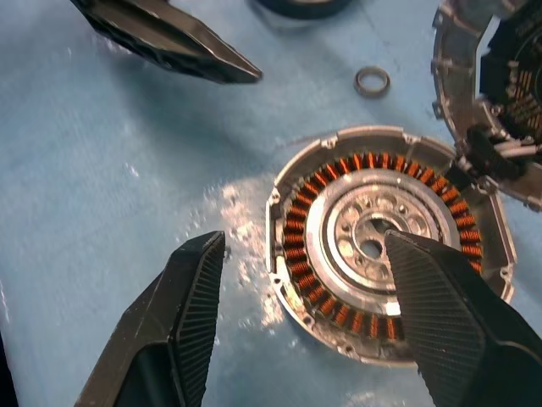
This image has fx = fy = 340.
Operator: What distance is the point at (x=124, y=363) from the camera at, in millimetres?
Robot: around 57 millimeters
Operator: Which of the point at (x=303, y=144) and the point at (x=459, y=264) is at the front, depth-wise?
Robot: the point at (x=459, y=264)
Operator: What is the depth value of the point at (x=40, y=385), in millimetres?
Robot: around 148 millimeters
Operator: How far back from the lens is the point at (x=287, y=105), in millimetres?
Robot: around 190 millimeters
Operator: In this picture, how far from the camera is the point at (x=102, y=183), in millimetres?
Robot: around 180 millimeters
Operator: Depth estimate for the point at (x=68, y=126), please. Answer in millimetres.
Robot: around 193 millimeters
